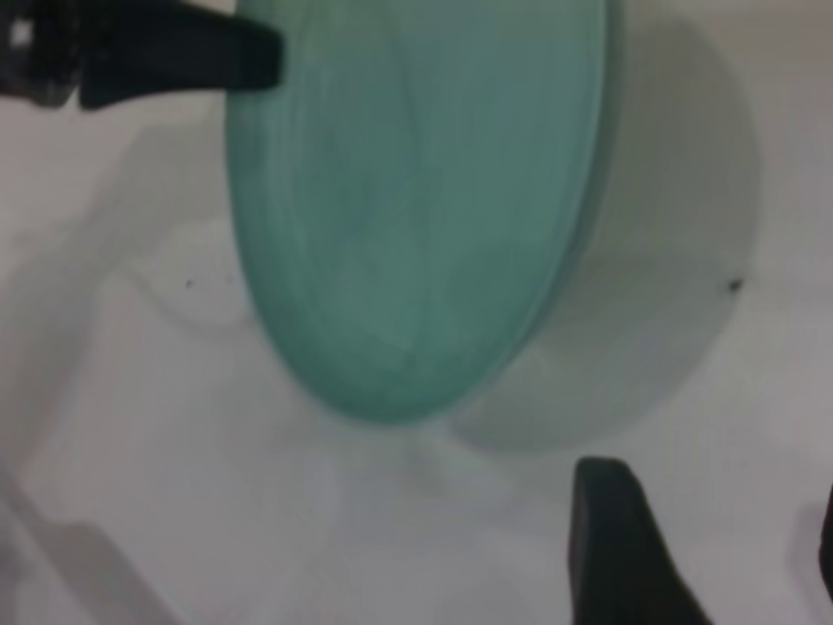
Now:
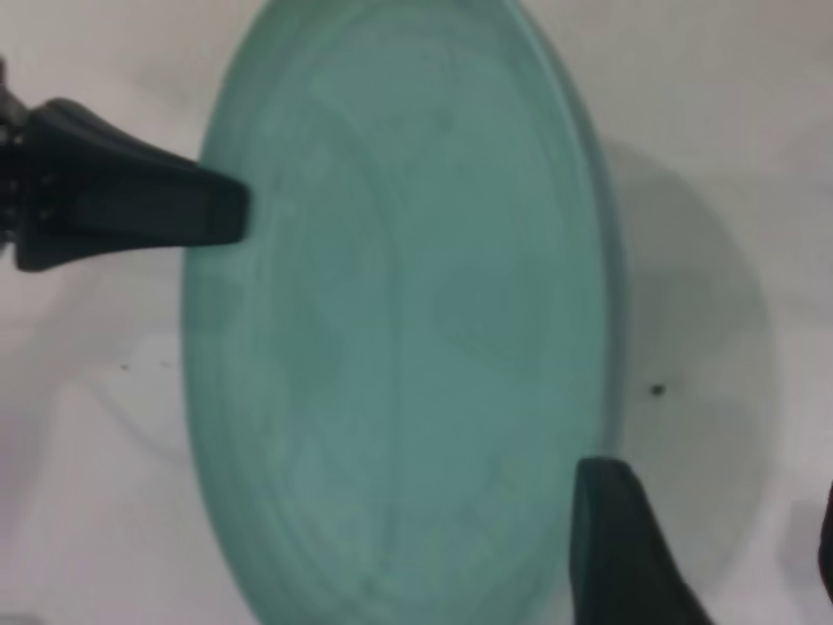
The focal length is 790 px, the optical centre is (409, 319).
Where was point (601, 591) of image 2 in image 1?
on the gripper
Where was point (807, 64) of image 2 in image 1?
out of view
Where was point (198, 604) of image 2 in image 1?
[262, 507]
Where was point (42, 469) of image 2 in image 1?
[104, 386]
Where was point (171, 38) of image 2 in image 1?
out of view
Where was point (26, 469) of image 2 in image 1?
[88, 386]
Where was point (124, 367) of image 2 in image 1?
[186, 286]
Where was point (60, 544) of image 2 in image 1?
[123, 456]
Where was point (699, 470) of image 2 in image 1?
[774, 362]
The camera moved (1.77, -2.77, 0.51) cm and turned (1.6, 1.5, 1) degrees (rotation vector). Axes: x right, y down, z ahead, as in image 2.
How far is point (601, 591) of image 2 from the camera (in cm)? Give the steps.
Match in image 1: it moves with the camera, so can't triangulate
Depth ≈ 8.8 cm
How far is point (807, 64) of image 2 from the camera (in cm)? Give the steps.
Match in image 1: out of view, so can't triangulate
Depth ≈ 25.1 cm
